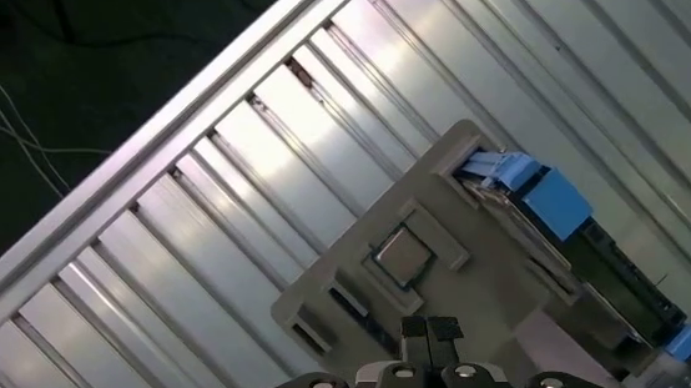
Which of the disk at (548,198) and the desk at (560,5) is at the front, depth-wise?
disk
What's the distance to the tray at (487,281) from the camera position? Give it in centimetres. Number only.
36.9
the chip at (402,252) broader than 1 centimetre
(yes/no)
Yes
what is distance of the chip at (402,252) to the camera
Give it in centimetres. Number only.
35.9
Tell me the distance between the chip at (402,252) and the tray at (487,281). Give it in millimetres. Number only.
69
